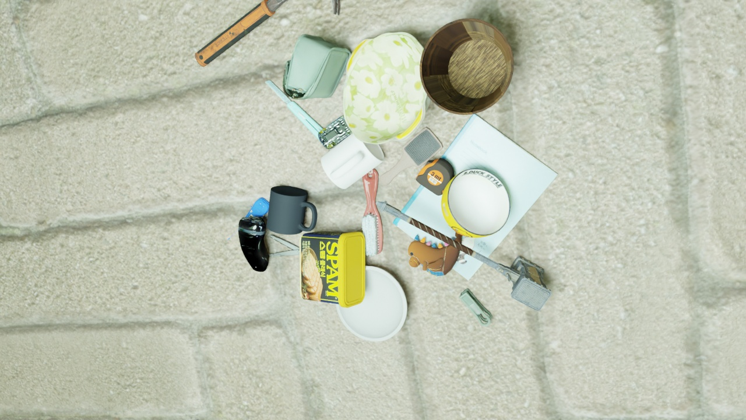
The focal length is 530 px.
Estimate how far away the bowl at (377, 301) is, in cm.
104.6
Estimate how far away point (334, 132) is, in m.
0.978
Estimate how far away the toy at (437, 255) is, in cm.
98.2
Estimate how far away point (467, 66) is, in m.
0.768
